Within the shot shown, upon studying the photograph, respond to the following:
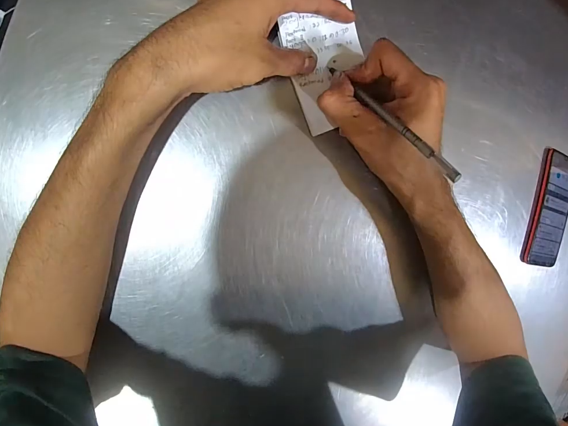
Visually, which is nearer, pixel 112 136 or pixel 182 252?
pixel 112 136

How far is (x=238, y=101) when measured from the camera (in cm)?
28.8

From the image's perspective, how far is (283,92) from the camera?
29.7 centimetres

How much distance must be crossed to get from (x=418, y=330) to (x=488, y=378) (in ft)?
0.33

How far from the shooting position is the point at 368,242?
0.34 meters

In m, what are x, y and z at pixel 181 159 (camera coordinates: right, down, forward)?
(-0.084, -0.042, 0.282)

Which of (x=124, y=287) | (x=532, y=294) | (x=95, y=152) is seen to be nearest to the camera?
(x=95, y=152)

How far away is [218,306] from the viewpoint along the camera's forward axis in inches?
12.33

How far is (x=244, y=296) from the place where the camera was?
31.7 cm

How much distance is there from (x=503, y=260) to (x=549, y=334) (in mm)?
214

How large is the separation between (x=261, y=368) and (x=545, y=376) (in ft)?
1.67

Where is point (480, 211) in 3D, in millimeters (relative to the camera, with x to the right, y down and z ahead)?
(223, -1, 364)

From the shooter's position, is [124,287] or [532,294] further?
[532,294]

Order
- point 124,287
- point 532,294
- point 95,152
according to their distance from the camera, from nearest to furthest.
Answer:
point 95,152 < point 124,287 < point 532,294

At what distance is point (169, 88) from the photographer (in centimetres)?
19.5

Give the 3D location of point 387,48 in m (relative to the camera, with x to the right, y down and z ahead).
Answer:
(0.074, -0.121, 0.235)

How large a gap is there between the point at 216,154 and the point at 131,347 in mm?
195

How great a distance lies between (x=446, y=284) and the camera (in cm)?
31.0

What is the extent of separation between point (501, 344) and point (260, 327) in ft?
0.81

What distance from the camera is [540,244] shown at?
0.39m

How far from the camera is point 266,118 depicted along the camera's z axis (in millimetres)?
296

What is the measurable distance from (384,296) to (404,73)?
221mm
